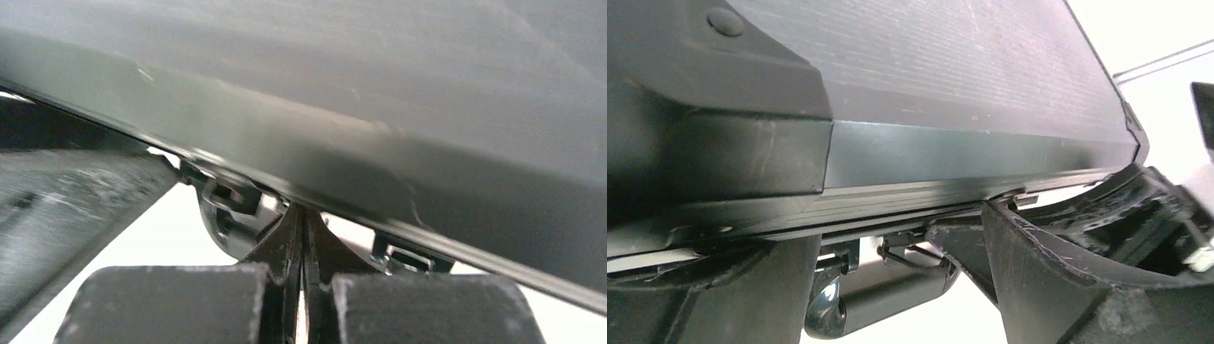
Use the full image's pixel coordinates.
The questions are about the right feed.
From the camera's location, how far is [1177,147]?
2.218ft

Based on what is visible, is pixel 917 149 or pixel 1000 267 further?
pixel 1000 267

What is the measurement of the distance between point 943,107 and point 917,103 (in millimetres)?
11

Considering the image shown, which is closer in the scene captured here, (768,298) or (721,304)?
(721,304)

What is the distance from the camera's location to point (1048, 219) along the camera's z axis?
0.176 metres

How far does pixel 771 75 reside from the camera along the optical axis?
6.7 centimetres

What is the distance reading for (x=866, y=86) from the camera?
0.091m

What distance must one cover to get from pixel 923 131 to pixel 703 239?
2.49 inches

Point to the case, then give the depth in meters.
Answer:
[948, 74], 0.119 meters

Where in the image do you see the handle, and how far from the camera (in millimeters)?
(885,289), 224 millimeters

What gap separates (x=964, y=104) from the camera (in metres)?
0.116

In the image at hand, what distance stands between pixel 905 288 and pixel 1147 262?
0.474ft

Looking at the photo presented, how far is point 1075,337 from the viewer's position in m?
0.070

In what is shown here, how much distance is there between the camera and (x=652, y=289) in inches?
1.96

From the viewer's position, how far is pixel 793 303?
110 mm

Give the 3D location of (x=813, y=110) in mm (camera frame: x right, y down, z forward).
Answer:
(-21, -13, 71)

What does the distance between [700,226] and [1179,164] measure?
0.836m

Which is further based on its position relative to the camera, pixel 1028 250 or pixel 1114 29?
pixel 1114 29

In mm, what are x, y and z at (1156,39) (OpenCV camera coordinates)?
(472, -253, 645)
